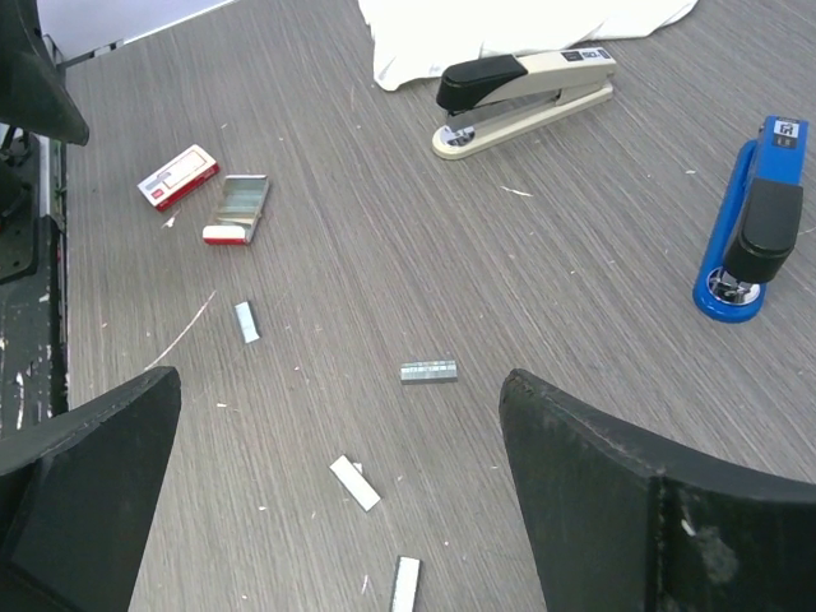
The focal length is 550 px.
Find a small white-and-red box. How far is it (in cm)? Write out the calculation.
Pixel: (185, 172)
Opposite edges: (148, 199), (209, 156)
Apparent size = sqrt((209 - 148)^2 + (199 - 156)^2) = 75 px
Actual size: about 6.7 cm
Distance from the camera = focal length * actual size / apparent size = 550 * 6.7 / 75 = 49.1 cm
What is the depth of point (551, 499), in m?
0.11
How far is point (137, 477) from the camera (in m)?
0.12
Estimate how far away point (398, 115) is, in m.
0.50
